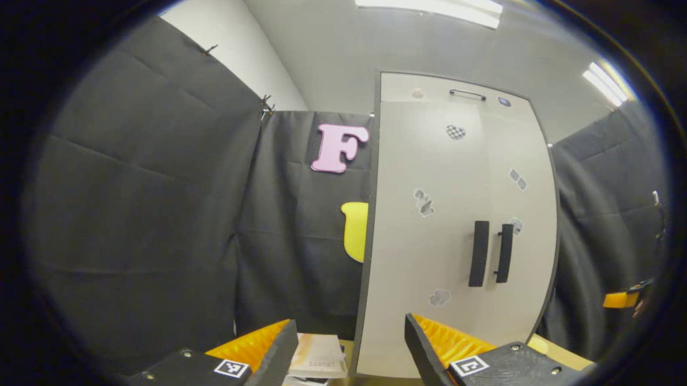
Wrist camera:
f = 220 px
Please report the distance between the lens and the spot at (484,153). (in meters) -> It's roughly 0.410 meters from the lens.
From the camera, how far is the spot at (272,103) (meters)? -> I'd estimate 1.203 meters.
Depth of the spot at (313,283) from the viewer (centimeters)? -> 81.9 centimeters from the camera.
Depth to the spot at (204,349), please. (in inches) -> 18.6 inches or so.
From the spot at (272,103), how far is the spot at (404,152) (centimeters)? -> 110.5 centimeters or so.
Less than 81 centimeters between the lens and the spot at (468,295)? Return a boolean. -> true
